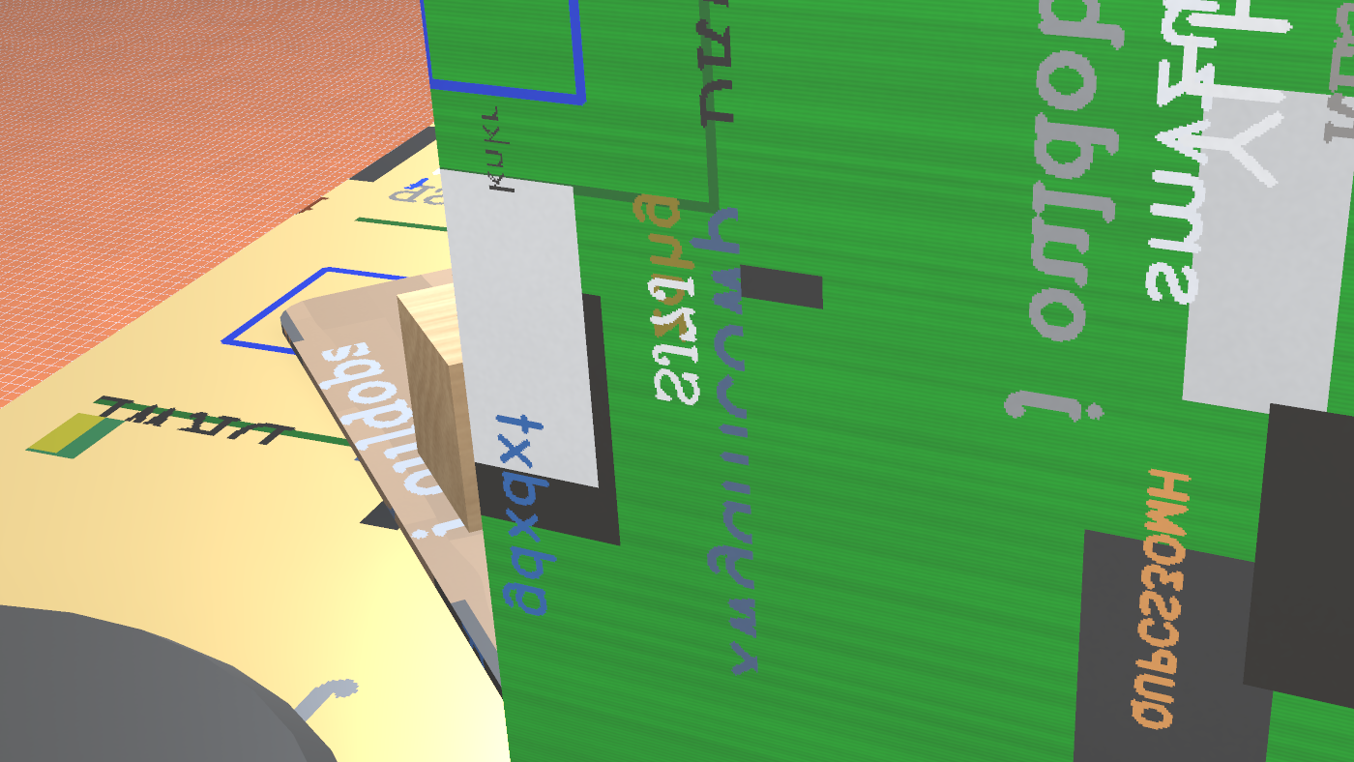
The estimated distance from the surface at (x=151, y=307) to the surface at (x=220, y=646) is 171 centimetres.
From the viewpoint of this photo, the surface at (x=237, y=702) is 28 centimetres away.
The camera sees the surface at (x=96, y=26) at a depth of 293 centimetres.
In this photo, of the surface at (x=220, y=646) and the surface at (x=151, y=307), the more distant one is the surface at (x=151, y=307).
